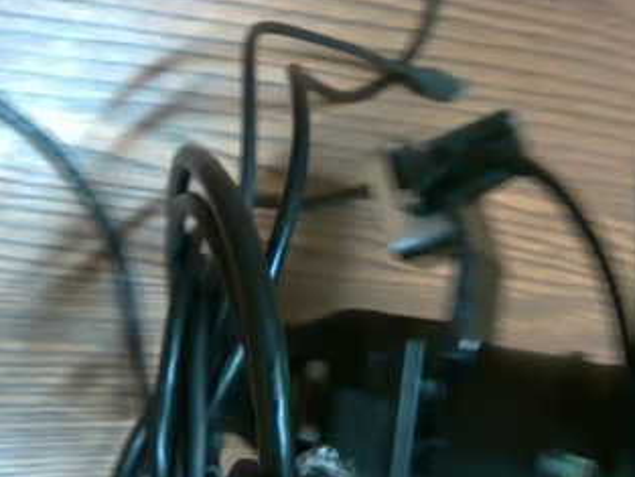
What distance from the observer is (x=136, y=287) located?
24.9 centimetres

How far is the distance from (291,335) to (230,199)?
13.2cm

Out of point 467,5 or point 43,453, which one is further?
point 467,5

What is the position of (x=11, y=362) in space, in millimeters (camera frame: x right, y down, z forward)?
(-108, 44, 226)

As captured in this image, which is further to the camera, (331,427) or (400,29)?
(400,29)

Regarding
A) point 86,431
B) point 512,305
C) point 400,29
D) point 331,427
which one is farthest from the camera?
point 512,305

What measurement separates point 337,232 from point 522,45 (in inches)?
5.83

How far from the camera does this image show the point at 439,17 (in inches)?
12.53

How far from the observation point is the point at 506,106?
0.349m

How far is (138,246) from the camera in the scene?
0.813 ft

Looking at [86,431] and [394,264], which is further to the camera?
[394,264]

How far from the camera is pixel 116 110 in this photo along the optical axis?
239 millimetres

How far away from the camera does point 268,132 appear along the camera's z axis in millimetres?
274

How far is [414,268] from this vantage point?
0.326m

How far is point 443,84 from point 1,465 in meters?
0.252

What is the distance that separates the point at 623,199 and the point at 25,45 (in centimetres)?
34.6

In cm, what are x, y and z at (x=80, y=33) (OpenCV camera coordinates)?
(-8.3, -7.2, 23.0)

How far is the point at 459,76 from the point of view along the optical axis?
1.079ft

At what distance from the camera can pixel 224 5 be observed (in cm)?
25.9

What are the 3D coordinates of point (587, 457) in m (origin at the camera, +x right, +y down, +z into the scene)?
(0.070, 0.057, 0.173)

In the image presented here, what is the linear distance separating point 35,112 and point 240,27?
8.7cm

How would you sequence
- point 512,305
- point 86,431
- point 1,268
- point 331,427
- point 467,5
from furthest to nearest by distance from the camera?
point 512,305 > point 467,5 > point 86,431 > point 1,268 > point 331,427

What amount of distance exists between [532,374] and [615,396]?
0.073 ft
